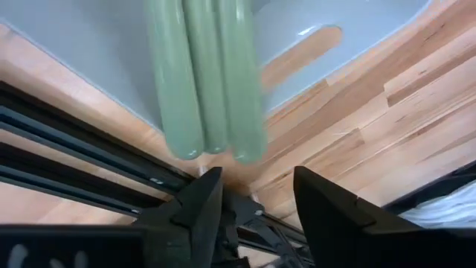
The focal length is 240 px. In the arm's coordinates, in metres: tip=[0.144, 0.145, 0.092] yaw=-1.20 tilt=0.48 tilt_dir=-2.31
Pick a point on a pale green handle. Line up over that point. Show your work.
Pale green handle: pixel (164, 12)
Going straight down, the gripper lands at: (221, 64)
Error right in the image ≈ -0.031 m
Error up in the image ≈ 0.052 m
Image right, in the arm's axes = (cos(yaw), sin(yaw)) = (cos(-1.20), sin(-1.20)) = (0.362, -0.932)
Image up, in the arm's axes = (-sin(yaw), cos(yaw)) = (0.932, 0.362)
Move = error right · image right + error up · image up = -0.031 · (0.362, -0.932) + 0.052 · (0.932, 0.362) = (0.037, 0.048) m
Target = tip + move = (0.144, 0.145) + (0.037, 0.048) = (0.181, 0.193) m
Length of the move = √(0.037² + 0.048²) = 0.061 m
Lined up before the move (within 0.02 m)? 0.061 ≥ 0.02, so no
